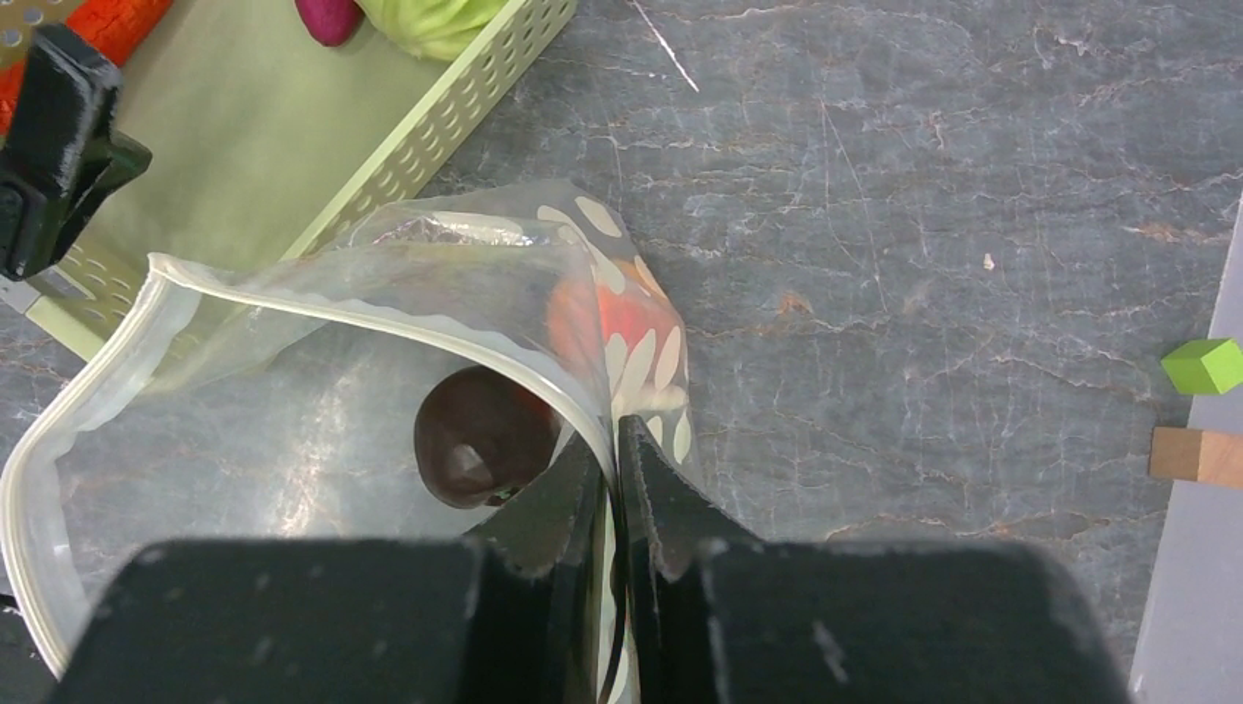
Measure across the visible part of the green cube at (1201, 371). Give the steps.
True size ≈ 3.3 cm
Opposite edges: (1200, 339), (1203, 394)
Size in pixels = √((1203 - 1200)² + (394 - 339)²) = 55 px
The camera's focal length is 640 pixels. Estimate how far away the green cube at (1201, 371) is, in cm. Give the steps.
Depth = focal length × true size / size in pixels = 640 × 3.3 / 55 = 38.4 cm
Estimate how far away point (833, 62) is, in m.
0.372
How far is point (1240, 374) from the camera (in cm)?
35.8
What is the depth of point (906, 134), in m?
0.374
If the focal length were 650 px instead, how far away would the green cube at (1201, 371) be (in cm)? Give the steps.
Depth = focal length × true size / size in pixels = 650 × 3.3 / 55 = 39.0 cm
